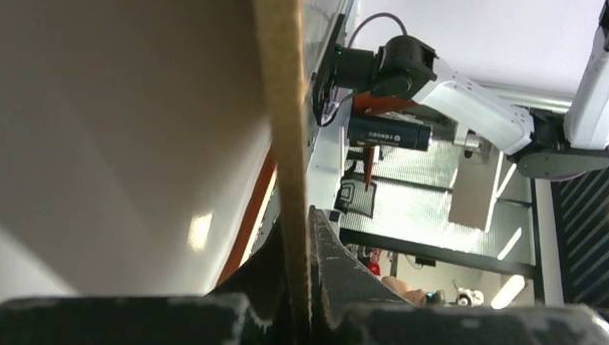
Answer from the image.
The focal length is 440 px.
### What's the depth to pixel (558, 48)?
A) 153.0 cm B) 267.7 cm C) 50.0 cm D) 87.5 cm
D) 87.5 cm

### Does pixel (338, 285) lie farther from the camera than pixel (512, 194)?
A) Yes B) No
B) No

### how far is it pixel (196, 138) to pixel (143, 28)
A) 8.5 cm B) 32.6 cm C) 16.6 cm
A) 8.5 cm

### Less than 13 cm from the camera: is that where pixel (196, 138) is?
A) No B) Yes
A) No

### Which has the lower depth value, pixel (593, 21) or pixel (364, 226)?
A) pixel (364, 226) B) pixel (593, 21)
B) pixel (593, 21)

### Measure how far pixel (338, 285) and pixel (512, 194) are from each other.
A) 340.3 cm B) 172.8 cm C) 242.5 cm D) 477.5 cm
D) 477.5 cm

